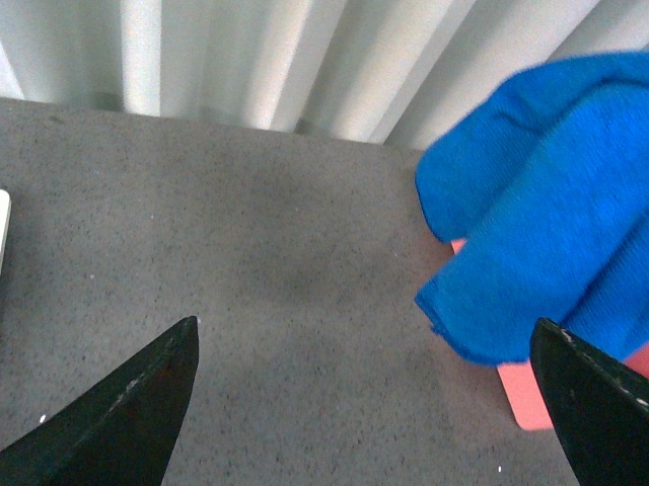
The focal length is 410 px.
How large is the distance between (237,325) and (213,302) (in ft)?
0.113

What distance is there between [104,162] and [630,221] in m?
0.484

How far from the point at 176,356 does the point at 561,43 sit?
0.682 meters

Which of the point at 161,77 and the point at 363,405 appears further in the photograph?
the point at 161,77

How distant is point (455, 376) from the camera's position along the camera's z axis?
452 millimetres

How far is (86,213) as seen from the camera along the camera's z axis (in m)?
0.413

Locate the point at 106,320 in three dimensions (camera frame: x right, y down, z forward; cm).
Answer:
(-19.5, 6.4, 36.0)

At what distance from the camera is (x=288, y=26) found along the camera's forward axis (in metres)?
0.464

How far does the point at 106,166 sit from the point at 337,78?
32.5 centimetres

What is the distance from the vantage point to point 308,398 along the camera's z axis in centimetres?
38.4

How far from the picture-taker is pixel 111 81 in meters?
0.491

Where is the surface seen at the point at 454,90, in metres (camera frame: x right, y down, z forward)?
(0.201, -0.245, 0.620)

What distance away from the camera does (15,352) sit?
0.322m

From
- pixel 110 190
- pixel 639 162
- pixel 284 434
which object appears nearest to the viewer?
pixel 639 162

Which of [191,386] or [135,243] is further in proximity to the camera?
[135,243]

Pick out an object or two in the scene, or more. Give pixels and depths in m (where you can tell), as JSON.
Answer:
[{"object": "towel", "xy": [537, 254], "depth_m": 0.201}, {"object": "bin", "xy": [529, 393]}]

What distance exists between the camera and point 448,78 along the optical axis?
60.2 centimetres

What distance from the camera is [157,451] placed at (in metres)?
0.081
